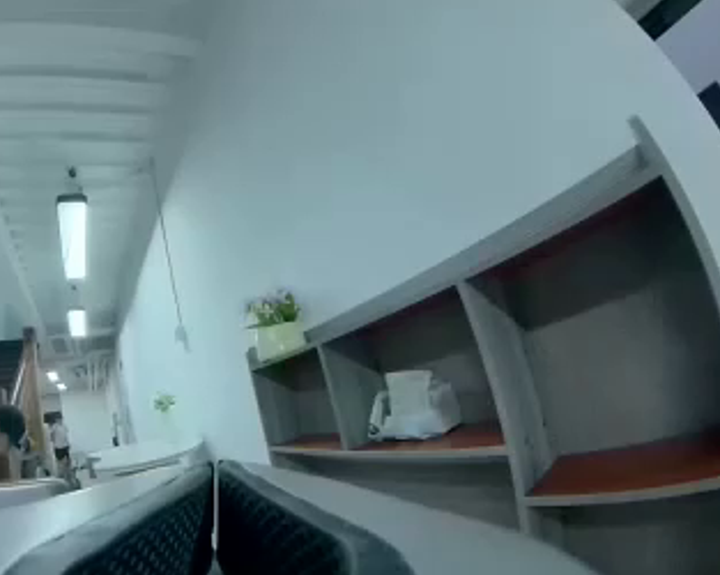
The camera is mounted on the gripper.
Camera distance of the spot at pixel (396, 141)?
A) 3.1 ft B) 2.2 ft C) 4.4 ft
B) 2.2 ft
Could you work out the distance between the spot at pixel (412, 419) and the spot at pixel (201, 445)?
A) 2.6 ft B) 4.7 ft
B) 4.7 ft
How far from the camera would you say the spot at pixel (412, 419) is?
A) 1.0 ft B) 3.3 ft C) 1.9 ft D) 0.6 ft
C) 1.9 ft
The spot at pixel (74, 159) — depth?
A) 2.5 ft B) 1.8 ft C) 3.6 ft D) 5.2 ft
D) 5.2 ft
